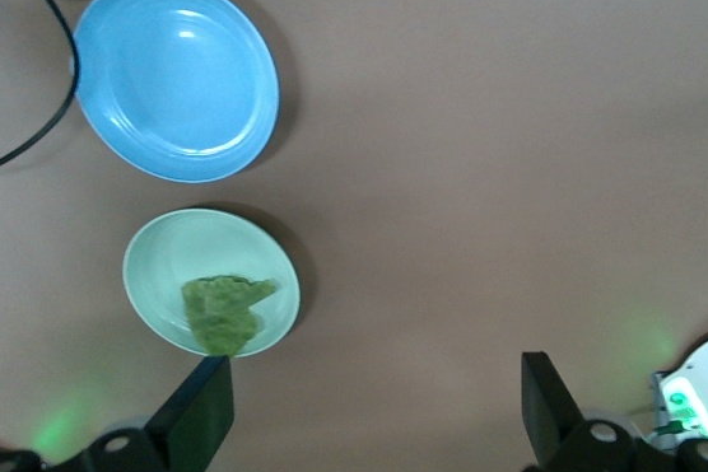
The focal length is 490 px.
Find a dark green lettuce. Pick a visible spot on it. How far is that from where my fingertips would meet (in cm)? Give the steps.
Where the fingertips would meet: pixel (377, 360), depth ≈ 16.4 cm
Dark green lettuce: pixel (224, 313), depth ≈ 54.9 cm
Ahead = object depth - fingertip depth = 54.9 - 16.4 = 38.5 cm
Right of the fingertips ≈ -19.7 cm
Down from the fingertips ≈ 8.8 cm
Distance = √(ahead² + right² + down²) = √(38.5² + (-19.7)² + 8.8²) = 44.1 cm
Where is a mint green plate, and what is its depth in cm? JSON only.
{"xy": [153, 256], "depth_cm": 55.1}
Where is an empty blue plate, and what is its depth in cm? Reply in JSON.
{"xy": [178, 79], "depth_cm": 48.1}
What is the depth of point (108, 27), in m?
0.458
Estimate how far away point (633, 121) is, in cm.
48.8
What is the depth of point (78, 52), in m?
0.461
